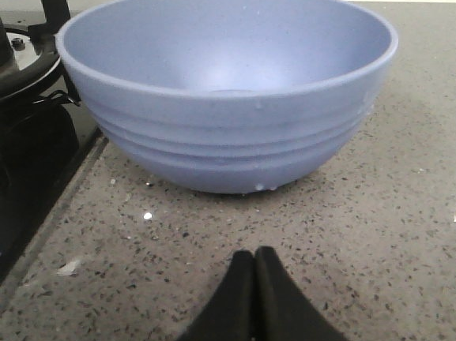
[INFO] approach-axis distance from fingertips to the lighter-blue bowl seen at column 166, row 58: 15.5cm
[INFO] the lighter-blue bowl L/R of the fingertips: left
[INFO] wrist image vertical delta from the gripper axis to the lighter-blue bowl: up by 5.2cm
